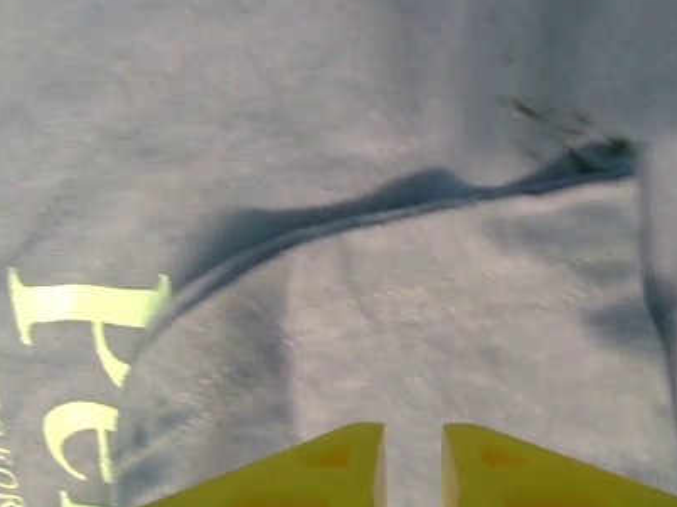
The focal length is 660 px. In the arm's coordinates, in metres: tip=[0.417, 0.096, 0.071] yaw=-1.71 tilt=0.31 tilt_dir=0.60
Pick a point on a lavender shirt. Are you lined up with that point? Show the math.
Lavender shirt: at (369, 19)
Where the gripper would land: (466, 303)
Gap right in the picture ≈ -0.020 m
Gap up in the picture ≈ 0.062 m
Picture right, in the arm's axes = (cos(yaw), sin(yaw)) = (cos(-1.71), sin(-1.71)) = (-0.139, -0.990)
Picture up, in the arm's axes = (-sin(yaw), cos(yaw)) = (0.990, -0.139)
Move = gap right × picture right + gap up × picture up = -0.020 × (-0.139, -0.990) + 0.062 × (0.990, -0.139) = (0.064, 0.011) m
New position = tip + move = (0.417, 0.096) + (0.064, 0.011) = (0.481, 0.107) m
Distance to move = √(0.064² + 0.011²) = 0.065 m
Lined up (within 0.02 m)? 0.065 ≥ 0.02, so no
